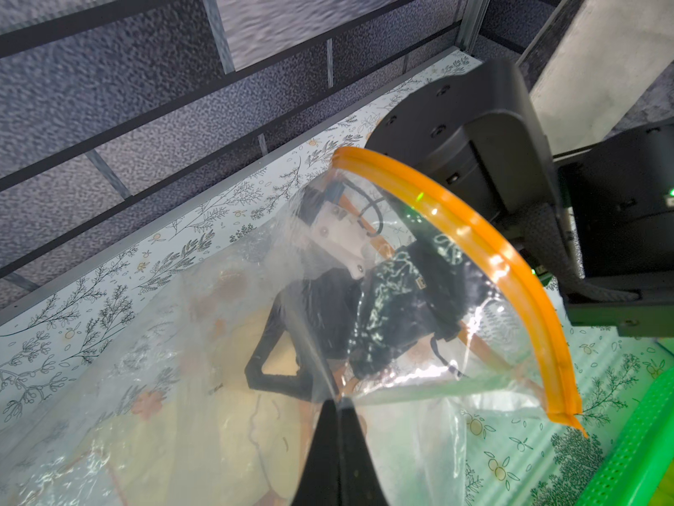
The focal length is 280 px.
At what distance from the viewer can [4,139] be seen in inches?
10.24

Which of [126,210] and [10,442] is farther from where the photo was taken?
[126,210]

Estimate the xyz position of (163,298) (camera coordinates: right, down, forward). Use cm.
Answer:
(-20.0, 4.9, 32.5)

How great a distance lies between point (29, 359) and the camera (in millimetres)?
299

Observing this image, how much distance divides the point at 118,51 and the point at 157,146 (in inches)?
3.97

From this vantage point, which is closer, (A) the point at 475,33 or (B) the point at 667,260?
(B) the point at 667,260

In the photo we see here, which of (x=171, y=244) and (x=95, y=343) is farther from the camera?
(x=171, y=244)

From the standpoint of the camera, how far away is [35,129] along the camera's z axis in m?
0.270

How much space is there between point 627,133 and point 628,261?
0.057 metres

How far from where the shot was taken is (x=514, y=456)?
26.9 cm

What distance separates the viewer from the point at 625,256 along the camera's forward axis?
0.127 m

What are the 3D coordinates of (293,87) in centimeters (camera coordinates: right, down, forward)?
(-6.8, -24.6, 44.8)

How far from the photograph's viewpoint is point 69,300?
0.332 m

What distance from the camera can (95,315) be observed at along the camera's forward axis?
1.064 feet

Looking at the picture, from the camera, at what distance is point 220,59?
1.144 ft

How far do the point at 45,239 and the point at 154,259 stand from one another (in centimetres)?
12.0

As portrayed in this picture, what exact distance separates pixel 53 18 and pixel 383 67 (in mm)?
491

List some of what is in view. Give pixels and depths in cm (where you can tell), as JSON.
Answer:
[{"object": "orange zip strip", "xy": [490, 262]}, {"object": "floral tablecloth", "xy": [55, 315], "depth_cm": 32.3}, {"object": "zip-top bag", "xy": [204, 360]}]
